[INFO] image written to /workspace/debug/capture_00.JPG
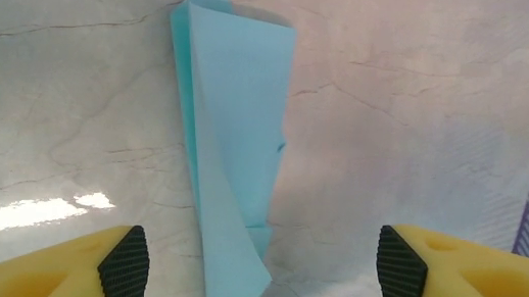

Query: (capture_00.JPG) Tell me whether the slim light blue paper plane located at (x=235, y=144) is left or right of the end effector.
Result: I'd say left.
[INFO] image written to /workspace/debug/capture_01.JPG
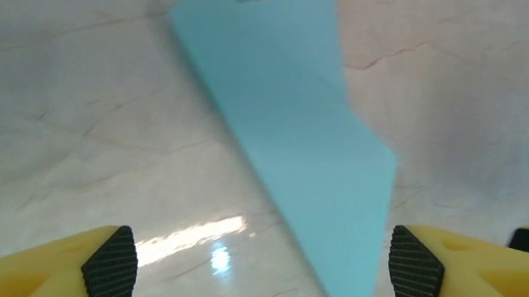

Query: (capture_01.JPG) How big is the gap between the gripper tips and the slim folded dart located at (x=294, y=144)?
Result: approx 9.1cm
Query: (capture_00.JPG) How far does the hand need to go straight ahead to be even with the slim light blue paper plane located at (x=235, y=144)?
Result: 9.1cm from the fingertips.
